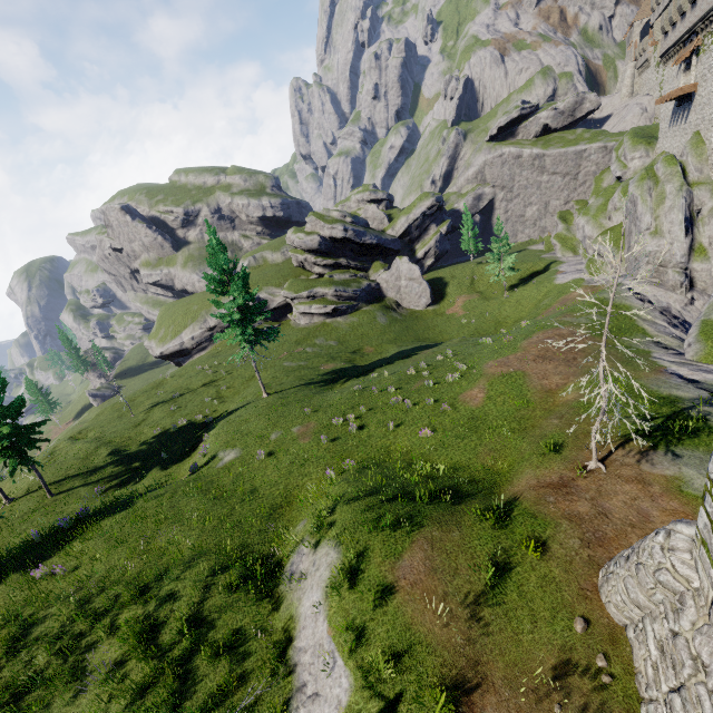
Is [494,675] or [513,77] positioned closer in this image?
[494,675]

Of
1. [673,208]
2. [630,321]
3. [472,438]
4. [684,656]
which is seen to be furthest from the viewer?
[673,208]

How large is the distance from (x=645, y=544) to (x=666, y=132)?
50.6 metres

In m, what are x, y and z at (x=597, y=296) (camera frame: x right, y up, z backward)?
(19.84, 4.90, -29.33)

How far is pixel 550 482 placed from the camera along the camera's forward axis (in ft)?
43.4

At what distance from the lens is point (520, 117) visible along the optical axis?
6588 centimetres

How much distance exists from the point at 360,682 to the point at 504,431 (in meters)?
12.4

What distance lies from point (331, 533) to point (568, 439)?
10587 mm

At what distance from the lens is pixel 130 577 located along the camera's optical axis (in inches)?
599

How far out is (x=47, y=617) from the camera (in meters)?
14.8

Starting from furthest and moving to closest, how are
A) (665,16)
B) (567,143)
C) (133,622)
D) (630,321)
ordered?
(567,143) → (665,16) → (630,321) → (133,622)

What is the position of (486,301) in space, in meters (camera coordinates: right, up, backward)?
(19.32, 8.21, -53.06)

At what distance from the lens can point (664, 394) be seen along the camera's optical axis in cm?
1652

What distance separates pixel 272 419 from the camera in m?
27.0

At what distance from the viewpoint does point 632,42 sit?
215 ft

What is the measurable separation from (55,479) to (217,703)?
2817 cm

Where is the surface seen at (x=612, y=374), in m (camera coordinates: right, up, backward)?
(13.76, -0.99, -19.19)

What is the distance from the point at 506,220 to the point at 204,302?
59.6 meters

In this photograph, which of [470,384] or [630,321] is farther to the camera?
[630,321]

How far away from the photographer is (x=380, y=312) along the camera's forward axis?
179ft

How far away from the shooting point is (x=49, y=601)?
15.5 m

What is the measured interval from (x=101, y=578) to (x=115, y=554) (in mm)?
1261

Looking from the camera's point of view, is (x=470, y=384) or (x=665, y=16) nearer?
(x=470, y=384)
